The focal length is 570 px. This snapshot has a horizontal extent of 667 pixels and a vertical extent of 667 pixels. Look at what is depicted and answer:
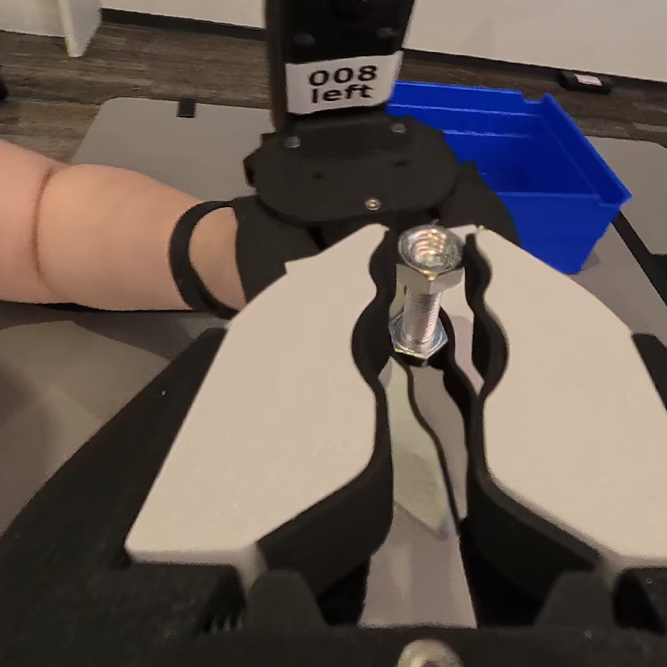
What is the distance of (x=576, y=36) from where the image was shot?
8.862 ft

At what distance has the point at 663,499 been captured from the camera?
6.4 centimetres

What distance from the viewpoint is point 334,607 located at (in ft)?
1.087

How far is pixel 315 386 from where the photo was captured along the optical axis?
0.282 ft

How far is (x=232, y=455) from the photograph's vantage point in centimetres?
7.8

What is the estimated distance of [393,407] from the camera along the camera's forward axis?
15.6cm

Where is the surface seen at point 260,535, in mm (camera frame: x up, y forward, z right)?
(-22, 68, -7)

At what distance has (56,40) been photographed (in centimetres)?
249.1

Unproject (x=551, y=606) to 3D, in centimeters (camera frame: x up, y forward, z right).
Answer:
(-2.7, 5.7, 2.2)

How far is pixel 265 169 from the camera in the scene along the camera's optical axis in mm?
199

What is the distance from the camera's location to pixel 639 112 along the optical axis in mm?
2675

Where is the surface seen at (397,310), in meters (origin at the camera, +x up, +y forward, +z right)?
(0.008, 0.168, 0.021)
